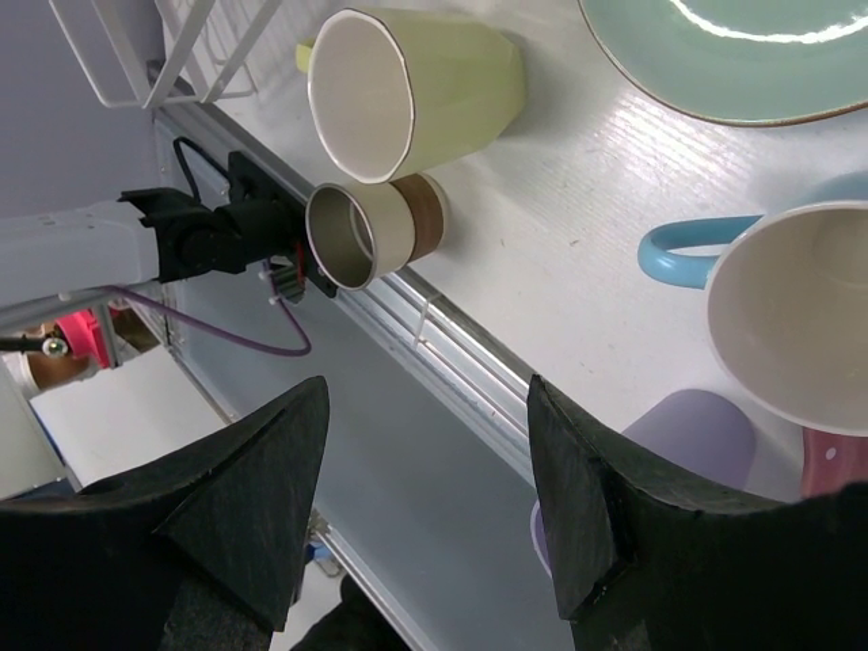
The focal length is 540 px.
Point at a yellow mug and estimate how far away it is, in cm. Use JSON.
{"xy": [414, 88], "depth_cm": 24.5}
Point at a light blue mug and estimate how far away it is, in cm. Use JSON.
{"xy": [784, 288], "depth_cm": 22.7}
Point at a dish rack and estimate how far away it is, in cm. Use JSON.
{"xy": [187, 30], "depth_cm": 36.7}
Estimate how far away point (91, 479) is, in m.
2.303
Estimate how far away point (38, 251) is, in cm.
38.7
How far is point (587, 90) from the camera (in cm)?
30.2
